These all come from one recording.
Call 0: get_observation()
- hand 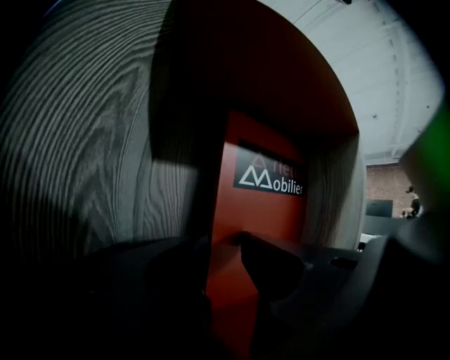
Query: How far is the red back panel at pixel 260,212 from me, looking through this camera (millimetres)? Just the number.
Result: 120
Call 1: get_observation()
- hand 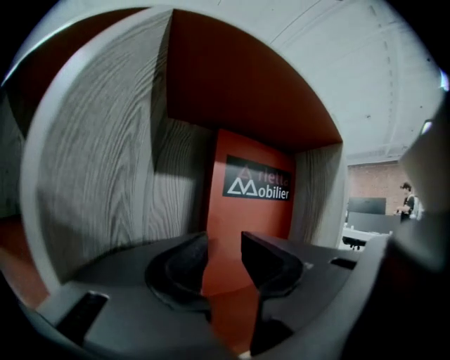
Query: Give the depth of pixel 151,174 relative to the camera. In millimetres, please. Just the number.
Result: 115
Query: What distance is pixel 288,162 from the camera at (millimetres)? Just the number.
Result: 191
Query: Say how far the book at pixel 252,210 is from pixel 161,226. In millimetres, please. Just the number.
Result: 135
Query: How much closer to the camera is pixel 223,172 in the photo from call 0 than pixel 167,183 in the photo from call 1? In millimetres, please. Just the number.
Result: 25
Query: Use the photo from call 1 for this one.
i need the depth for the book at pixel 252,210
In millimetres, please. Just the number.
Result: 154
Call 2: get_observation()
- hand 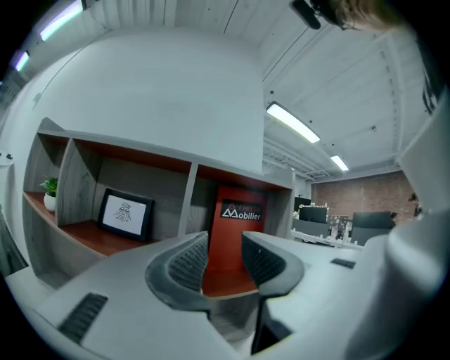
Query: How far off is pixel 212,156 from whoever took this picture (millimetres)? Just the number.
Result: 352
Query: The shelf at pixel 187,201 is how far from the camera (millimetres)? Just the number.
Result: 177
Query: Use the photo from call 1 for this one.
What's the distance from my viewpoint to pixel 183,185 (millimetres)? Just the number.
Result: 149
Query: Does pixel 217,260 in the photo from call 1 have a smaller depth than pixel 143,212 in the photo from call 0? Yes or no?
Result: no
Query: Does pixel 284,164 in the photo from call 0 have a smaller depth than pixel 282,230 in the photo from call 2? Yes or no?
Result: yes
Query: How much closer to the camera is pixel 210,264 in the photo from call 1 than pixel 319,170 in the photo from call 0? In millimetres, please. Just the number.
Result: 25
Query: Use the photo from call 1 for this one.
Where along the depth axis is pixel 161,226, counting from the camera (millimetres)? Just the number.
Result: 131
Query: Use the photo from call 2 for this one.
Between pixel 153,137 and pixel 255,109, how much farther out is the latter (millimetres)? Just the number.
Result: 162
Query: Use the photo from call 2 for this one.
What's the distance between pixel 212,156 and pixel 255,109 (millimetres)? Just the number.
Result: 349
